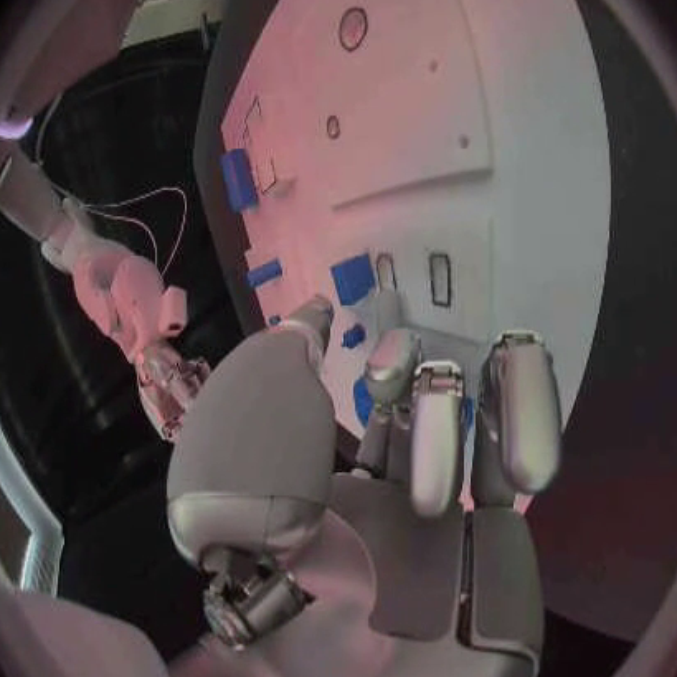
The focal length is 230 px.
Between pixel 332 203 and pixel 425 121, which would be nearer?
pixel 425 121

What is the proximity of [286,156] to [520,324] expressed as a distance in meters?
0.19

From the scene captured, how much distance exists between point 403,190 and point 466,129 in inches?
1.79

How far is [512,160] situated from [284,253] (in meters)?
0.20

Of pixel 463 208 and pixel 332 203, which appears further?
pixel 332 203

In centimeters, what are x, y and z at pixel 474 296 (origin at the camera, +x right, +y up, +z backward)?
(6.6, 1.7, -9.6)

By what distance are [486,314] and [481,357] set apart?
2.5cm

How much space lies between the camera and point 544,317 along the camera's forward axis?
76mm

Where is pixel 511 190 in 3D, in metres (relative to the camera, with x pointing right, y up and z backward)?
(0.072, 0.051, -0.069)

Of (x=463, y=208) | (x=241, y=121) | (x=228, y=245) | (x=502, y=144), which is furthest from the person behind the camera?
(x=228, y=245)

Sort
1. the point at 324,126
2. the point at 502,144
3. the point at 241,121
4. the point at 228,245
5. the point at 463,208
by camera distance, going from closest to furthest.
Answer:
the point at 502,144
the point at 463,208
the point at 324,126
the point at 241,121
the point at 228,245

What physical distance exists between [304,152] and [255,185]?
11.4 cm

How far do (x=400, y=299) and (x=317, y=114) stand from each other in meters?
0.12

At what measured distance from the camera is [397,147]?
0.10 meters

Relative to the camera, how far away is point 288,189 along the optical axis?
7.59 inches

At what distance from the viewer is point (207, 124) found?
0.31 meters

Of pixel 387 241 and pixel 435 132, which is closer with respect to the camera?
pixel 435 132

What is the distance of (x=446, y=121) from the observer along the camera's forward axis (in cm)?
7.2

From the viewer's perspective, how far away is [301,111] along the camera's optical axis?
129 millimetres

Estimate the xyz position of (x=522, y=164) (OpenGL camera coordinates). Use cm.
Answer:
(7.4, 5.8, -6.1)

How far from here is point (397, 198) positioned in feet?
0.38

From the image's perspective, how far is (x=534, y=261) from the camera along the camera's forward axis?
0.237 feet

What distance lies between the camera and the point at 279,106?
0.456 ft
